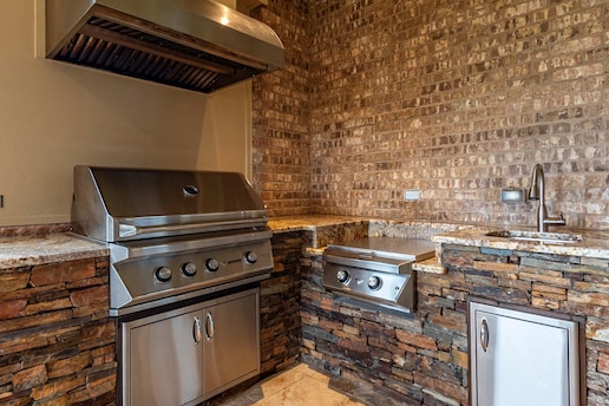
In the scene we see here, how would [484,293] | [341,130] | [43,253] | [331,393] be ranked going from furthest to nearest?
[341,130] → [331,393] → [484,293] → [43,253]

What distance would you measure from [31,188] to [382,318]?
81.7 inches

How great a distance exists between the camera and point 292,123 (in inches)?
131

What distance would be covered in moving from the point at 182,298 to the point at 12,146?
3.94 ft

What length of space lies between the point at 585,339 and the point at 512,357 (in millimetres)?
306

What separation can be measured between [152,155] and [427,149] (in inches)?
77.8

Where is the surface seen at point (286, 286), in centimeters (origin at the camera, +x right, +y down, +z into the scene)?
(-12, 56, 244)

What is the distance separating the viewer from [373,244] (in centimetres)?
236

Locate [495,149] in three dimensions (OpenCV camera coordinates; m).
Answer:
(1.28, -0.36, 2.38)

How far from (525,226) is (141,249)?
222cm

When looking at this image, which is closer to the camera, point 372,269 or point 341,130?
point 372,269

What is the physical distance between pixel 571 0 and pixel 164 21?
2.29m

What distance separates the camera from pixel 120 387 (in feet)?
5.46

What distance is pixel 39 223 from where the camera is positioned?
196 centimetres

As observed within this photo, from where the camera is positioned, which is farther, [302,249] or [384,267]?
[302,249]

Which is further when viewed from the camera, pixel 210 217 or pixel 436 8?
pixel 436 8

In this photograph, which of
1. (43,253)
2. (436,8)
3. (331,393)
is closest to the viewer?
(43,253)

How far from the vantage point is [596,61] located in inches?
78.7

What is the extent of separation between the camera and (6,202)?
1861mm

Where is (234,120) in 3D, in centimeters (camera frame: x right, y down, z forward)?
(-56, -66, 285)

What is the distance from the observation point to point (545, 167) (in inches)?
86.0

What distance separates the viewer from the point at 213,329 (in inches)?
77.7

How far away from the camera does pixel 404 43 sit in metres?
2.80
